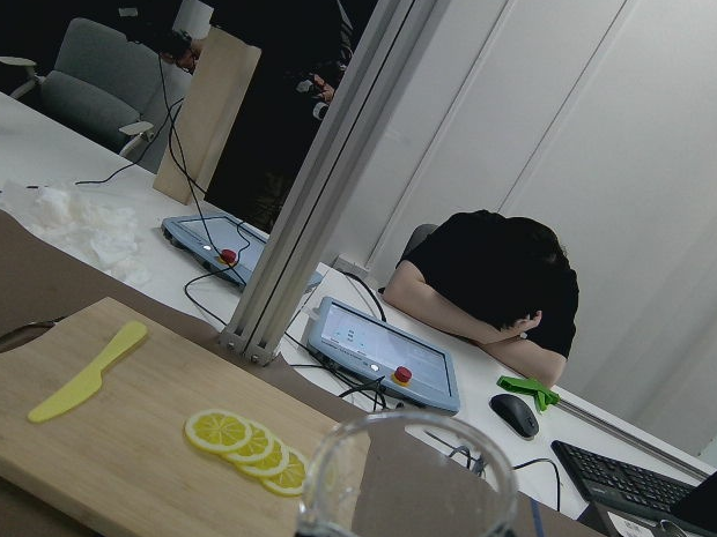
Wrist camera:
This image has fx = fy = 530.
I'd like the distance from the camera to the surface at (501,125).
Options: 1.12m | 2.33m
2.33m
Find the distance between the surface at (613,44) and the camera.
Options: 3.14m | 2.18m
2.18m
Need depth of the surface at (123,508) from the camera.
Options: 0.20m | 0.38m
0.38m
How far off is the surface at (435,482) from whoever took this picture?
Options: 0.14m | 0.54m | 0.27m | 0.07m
0.14m
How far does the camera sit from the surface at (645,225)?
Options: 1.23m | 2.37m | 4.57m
2.37m
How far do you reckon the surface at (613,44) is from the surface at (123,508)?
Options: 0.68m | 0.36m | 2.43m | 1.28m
2.43m
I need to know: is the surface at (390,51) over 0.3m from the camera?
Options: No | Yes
Yes
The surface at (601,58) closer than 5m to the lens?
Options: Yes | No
Yes
